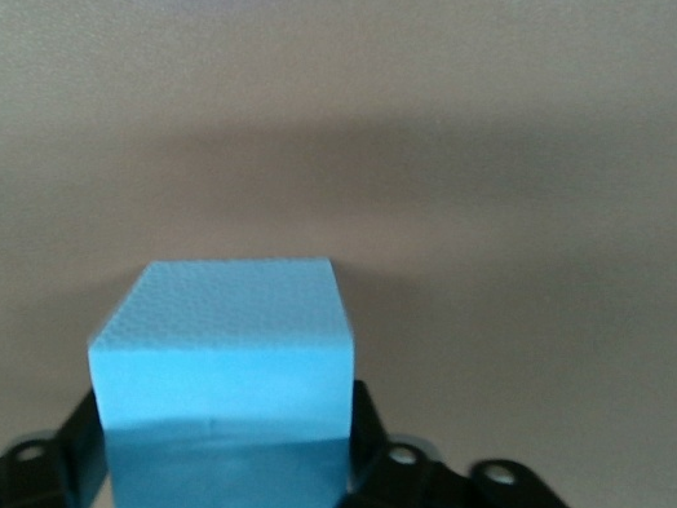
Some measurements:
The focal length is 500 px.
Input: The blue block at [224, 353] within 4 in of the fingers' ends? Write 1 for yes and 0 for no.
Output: 1
